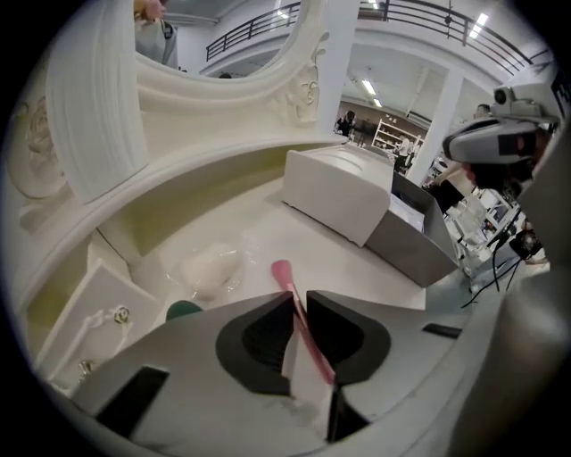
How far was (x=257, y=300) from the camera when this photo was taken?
8.7 cm

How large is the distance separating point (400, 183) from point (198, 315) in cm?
40.6

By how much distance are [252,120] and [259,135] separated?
0.040m

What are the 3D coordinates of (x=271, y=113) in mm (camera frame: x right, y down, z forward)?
(-50, -263, 268)

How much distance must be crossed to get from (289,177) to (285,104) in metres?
0.246

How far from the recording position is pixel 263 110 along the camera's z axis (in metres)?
0.244

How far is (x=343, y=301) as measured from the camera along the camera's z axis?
3.21 inches

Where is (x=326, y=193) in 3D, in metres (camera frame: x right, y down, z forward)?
(0.048, -0.043, 0.185)

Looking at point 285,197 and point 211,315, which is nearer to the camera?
point 211,315

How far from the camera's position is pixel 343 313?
6.7 cm

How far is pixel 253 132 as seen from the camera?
0.267 m

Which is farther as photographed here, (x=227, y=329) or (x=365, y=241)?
(x=365, y=241)

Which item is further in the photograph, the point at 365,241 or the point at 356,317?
the point at 365,241

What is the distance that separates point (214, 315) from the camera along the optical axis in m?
0.064

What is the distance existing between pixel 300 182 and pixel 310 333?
0.624 feet

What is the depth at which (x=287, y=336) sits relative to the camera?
89 mm

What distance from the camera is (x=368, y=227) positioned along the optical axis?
0.555 ft
